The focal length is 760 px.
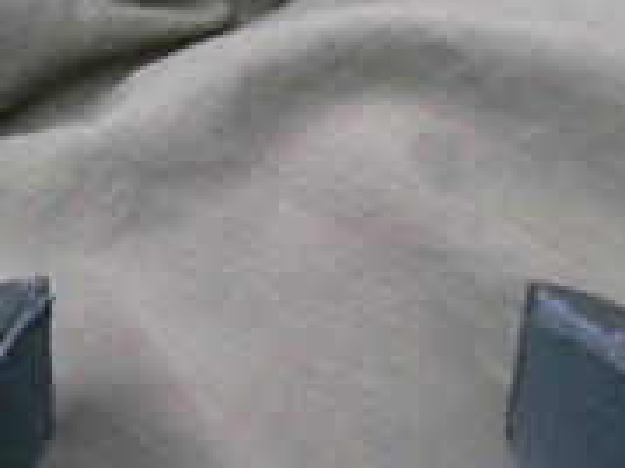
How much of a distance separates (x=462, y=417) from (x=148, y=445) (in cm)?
4.3

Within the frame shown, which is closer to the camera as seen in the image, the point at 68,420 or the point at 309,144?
the point at 68,420

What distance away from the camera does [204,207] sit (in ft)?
0.43

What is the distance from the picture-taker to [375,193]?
0.12 metres

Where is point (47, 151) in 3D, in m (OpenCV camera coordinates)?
(-0.048, -0.015, 0.134)

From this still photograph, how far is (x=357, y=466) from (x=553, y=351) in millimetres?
29

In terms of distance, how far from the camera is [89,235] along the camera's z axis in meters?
0.13

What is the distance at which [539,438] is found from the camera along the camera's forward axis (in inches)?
3.63

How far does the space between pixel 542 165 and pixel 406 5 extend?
35mm

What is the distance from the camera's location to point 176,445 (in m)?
0.10

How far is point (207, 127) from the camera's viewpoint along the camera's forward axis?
5.22 inches

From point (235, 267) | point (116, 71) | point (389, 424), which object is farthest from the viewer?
point (116, 71)

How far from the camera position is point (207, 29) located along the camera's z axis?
0.17 meters

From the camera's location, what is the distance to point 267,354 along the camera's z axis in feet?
0.37

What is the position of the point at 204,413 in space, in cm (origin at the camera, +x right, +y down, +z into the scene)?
(-1.5, 2.5, 10.5)

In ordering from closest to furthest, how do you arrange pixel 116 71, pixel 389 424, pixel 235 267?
pixel 389 424
pixel 235 267
pixel 116 71

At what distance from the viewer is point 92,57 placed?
0.16 meters

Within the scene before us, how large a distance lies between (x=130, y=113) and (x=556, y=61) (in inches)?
2.76

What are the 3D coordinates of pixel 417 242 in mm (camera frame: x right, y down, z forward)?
(15, 1, 118)

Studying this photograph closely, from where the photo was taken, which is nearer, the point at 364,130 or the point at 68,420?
the point at 68,420

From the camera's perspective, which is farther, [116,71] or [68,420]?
[116,71]

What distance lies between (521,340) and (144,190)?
0.07 metres
